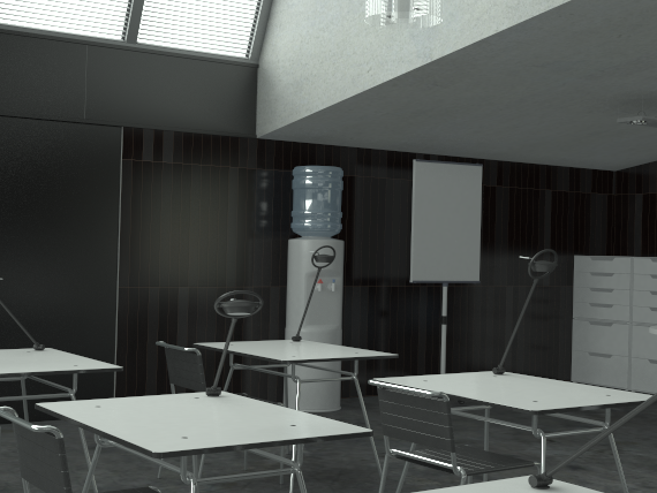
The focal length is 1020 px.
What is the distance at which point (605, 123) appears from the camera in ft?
25.9

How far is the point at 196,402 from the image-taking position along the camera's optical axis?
134 inches

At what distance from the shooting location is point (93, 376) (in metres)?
6.85

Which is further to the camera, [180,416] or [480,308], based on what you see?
[480,308]

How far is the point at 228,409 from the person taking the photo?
3277 millimetres

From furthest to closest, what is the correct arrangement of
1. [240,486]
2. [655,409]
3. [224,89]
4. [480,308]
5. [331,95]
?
[480,308] → [655,409] → [224,89] → [331,95] → [240,486]

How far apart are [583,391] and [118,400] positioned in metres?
1.77

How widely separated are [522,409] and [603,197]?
6.70 m

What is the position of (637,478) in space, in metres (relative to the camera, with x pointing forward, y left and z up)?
(5.47, -1.63, -1.23)

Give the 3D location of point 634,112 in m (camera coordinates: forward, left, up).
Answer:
(7.59, -2.24, 0.99)

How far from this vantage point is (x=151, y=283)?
706 centimetres

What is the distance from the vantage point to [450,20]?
5880 millimetres

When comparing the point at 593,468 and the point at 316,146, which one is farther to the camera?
the point at 316,146

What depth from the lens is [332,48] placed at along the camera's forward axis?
22.3 feet

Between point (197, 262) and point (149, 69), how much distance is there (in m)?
1.39

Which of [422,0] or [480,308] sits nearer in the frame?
[422,0]

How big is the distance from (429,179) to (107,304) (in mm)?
2711

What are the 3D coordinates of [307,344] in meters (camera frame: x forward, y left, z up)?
(5.54, 0.12, -0.53)

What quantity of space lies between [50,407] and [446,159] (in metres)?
5.87

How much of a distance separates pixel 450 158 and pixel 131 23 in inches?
120

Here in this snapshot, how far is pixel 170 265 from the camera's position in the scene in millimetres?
7142

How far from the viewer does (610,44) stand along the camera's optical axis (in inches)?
233

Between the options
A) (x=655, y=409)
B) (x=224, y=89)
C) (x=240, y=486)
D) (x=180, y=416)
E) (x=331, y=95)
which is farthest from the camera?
(x=655, y=409)
